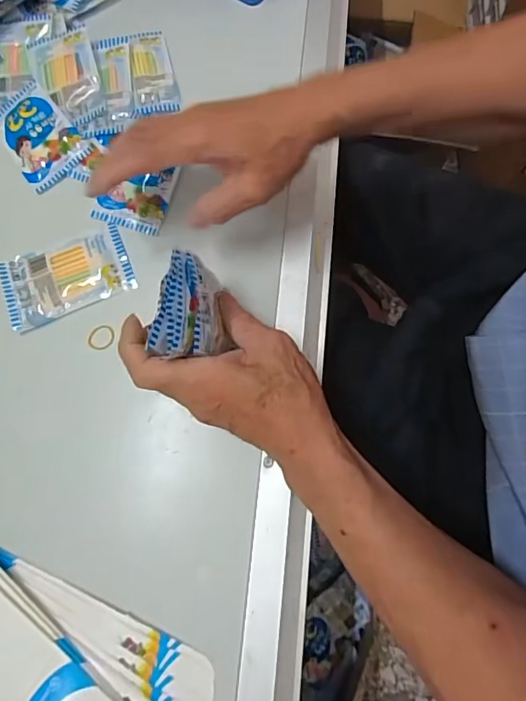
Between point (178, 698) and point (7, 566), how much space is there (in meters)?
0.14

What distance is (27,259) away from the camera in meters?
0.40

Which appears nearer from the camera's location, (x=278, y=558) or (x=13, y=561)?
(x=13, y=561)

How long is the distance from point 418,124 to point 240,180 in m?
0.13

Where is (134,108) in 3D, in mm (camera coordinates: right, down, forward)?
(-119, -234, 402)

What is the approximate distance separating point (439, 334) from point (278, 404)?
22.0cm

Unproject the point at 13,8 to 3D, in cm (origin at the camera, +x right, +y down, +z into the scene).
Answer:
(-24.8, -34.8, 40.8)

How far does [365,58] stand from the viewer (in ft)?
2.95

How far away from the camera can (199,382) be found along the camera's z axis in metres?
0.31

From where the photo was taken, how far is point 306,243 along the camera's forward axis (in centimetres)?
43.3

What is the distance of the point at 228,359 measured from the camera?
0.32m

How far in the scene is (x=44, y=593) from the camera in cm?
37.7

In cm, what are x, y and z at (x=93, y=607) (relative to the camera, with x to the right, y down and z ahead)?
(-11.4, 15.8, 37.8)

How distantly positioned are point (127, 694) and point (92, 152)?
40.1cm

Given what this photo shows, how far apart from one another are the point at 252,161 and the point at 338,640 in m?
0.60

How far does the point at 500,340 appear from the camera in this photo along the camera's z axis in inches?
13.79

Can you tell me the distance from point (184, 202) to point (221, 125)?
0.12 metres

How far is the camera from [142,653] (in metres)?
0.37

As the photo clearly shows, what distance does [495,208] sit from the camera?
19.63 inches
